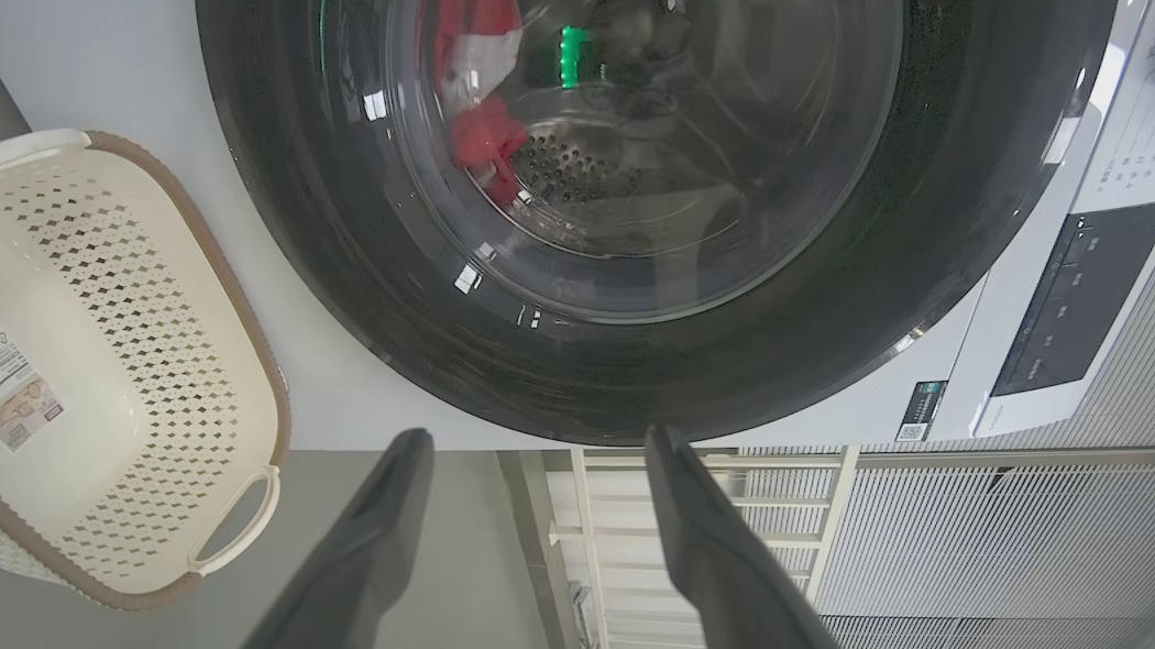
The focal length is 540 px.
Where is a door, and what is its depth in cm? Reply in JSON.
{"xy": [362, 246], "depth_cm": 37.5}
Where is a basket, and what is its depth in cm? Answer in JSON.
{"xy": [163, 334], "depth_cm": 48.0}
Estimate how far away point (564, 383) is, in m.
0.427
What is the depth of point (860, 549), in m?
1.938
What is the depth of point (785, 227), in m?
0.378
